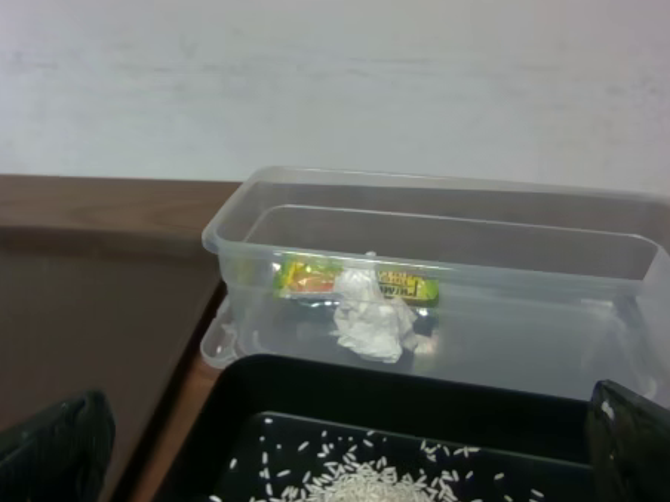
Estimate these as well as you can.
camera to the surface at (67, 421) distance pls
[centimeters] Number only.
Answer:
8.1
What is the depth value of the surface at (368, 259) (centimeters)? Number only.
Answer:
26.8
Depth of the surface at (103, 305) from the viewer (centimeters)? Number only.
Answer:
39.2
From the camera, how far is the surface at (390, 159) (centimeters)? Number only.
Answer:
58.4
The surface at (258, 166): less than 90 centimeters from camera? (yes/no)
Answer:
yes
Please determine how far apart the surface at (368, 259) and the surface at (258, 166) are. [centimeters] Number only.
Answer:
37.1
